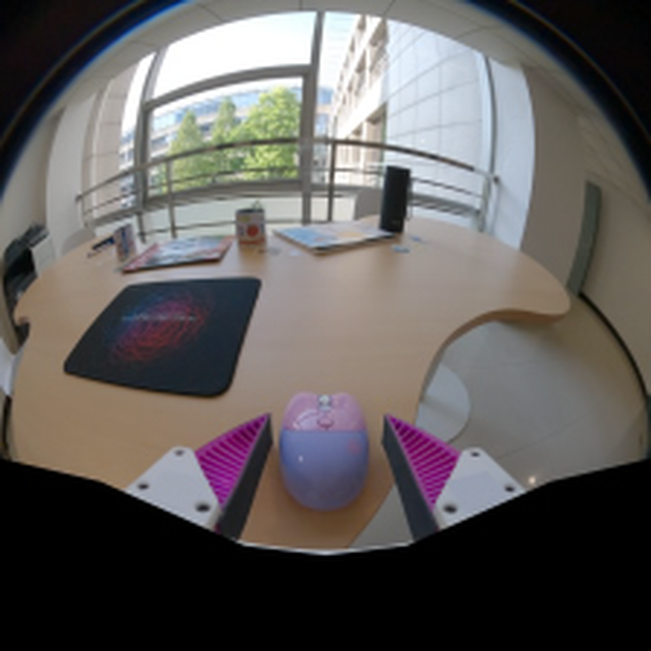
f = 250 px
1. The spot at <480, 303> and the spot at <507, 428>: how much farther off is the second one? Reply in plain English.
About 603 mm further away.
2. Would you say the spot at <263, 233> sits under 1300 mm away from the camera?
yes
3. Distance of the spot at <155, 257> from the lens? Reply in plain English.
It's 516 mm away.
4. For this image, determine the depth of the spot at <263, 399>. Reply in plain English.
I'd estimate 224 mm.
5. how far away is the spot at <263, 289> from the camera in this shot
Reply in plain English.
Approximately 392 mm.
